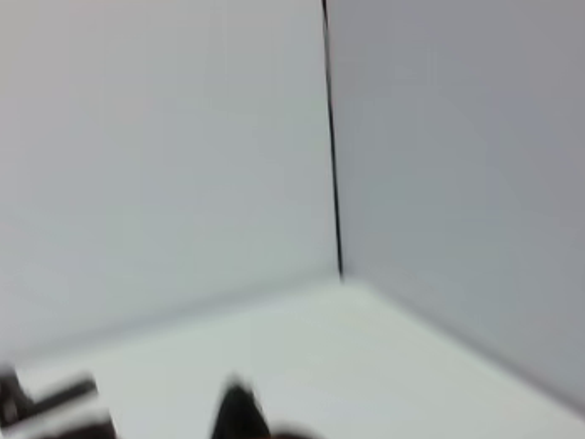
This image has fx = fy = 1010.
In the actual world, pixel [204, 222] is how far from pixel [221, 63]? Report lengths in m. Answer: 0.129 m
Give me the range from the camera to pixel [163, 318]. Report lengths in m. Answer: 0.839 m
How far back from the lens is pixel [56, 328]? Report lengths in m. Answer: 0.797 m
